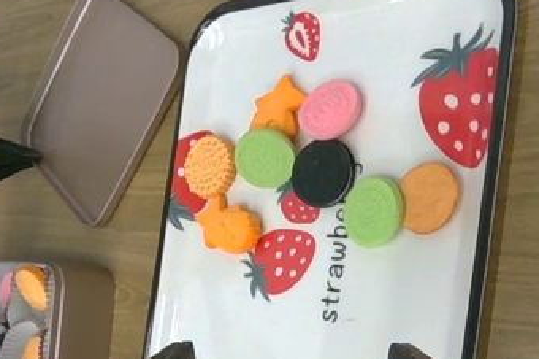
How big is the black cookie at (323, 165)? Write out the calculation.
Real size ~ 4.3 cm
Endpoints: (323, 142), (323, 207)
Size in the image = 207 - 142 = 65 px
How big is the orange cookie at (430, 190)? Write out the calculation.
Real size ~ 4.0 cm
Endpoints: (428, 162), (434, 230)
Size in the image = sqrt((434 - 428)**2 + (230 - 162)**2) = 68 px
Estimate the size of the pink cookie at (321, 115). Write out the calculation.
Real size ~ 4.6 cm
Endpoints: (301, 129), (359, 91)
Size in the image = sqrt((359 - 301)**2 + (129 - 91)**2) = 69 px
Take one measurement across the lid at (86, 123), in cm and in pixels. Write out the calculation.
Real size ~ 18.8 cm
Endpoints: (55, 187), (140, 16)
Size in the image = sqrt((140 - 55)**2 + (187 - 16)**2) = 191 px
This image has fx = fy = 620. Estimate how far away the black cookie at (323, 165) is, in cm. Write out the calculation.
Depth = focal length * real size / size in the image = 620 * 4.3 / 65 = 41.0 cm
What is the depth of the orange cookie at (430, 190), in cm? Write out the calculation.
Depth = focal length * real size / size in the image = 620 * 4.0 / 68 = 36.5 cm
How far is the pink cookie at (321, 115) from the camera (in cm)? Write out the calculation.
Depth = focal length * real size / size in the image = 620 * 4.6 / 69 = 41.3 cm
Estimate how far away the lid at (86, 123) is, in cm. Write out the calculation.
Depth = focal length * real size / size in the image = 620 * 18.8 / 191 = 61.0 cm
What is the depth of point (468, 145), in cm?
35.9
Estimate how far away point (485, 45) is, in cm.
35.6
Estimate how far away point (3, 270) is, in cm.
61.4
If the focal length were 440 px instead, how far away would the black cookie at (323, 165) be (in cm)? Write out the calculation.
Depth = focal length * real size / size in the image = 440 * 4.3 / 65 = 29.1 cm
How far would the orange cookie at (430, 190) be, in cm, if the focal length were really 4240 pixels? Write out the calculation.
Depth = focal length * real size / size in the image = 4240 * 4.0 / 68 = 249.4 cm
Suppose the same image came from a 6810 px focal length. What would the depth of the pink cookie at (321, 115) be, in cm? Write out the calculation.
Depth = focal length * real size / size in the image = 6810 * 4.6 / 69 = 454.0 cm
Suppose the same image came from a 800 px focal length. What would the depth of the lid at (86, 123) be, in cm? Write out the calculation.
Depth = focal length * real size / size in the image = 800 * 18.8 / 191 = 78.7 cm
